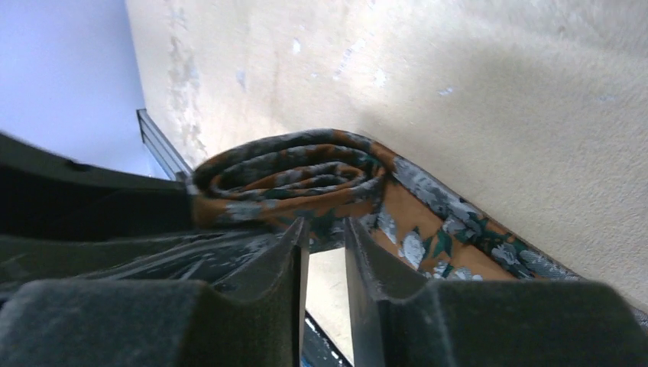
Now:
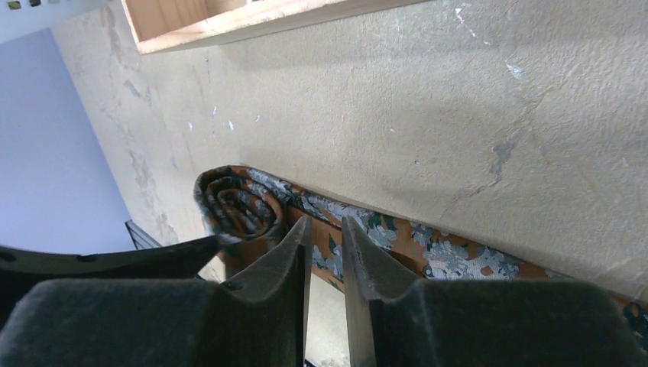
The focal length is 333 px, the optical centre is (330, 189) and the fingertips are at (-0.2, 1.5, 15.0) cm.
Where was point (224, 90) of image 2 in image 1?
[397, 24]
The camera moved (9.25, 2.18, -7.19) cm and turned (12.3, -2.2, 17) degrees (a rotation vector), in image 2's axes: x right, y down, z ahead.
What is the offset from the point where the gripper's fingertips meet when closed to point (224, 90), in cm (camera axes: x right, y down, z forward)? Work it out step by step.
In image 1: (397, 24)
Lens distortion: small
Corrected for the turn = (397, 24) rotated by (-12.3, 2.2, -17) degrees = (367, 91)
Parallax in x = 367 - 224 = 143 px
Pixels from centre = 367 - 330 = 37 px
Depth = (focal length * move right - pixels from centre * move ahead) / parallax = (333 * 9.25 - 37 * (-7.19)) / 143 = (3080.25 - (-266.03)) / 143 = 3346.28 / 143 = 23.4 cm
Right of the camera = (x - centre x) * depth / focal length = (224 - 330) * 23.4 / 333 = -7.4 cm
Down from the camera = (y - centre y) * depth / focal length = (90 - 189) * 23.4 / 333 = -7.0 cm
Offset = (right, down, depth) - fingertips = (-7.4, -7.0, 23.4) - (-0.2, 1.5, 15.0) = (-7.2, -8.5, 8.4) cm
Would the fingertips close on that exact spot? no
